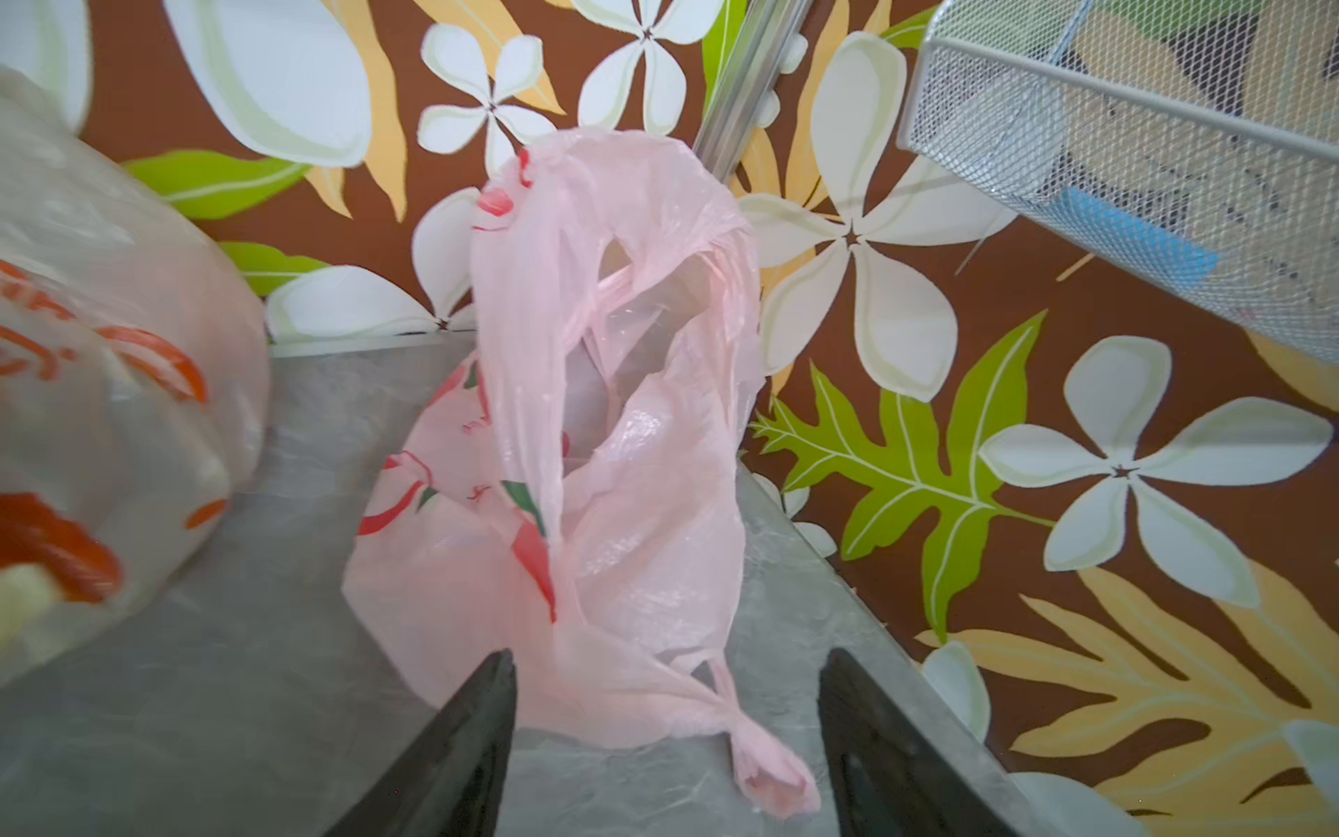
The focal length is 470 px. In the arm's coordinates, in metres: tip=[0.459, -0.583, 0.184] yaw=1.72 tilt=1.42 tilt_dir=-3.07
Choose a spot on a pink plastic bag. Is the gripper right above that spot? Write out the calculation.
Pink plastic bag: pixel (527, 501)
Where the gripper would land: below the image
Error right in the image ≈ -0.033 m
Error up in the image ≈ 0.084 m
Image right, in the arm's axes = (cos(yaw), sin(yaw)) = (cos(1.72), sin(1.72)) = (-0.149, 0.989)
Image up, in the arm's axes = (-sin(yaw), cos(yaw)) = (-0.989, -0.149)
Move = error right · image right + error up · image up = -0.033 · (-0.149, 0.989) + 0.084 · (-0.989, -0.149) = (-0.078, -0.045) m
Target = tip + move = (0.459, -0.583) + (-0.078, -0.045) = (0.381, -0.628) m
Distance to move = √((-0.078)² + (-0.045)²) = 0.090 m
Lined up (within 0.02 m)? 0.090 ≥ 0.02, so no
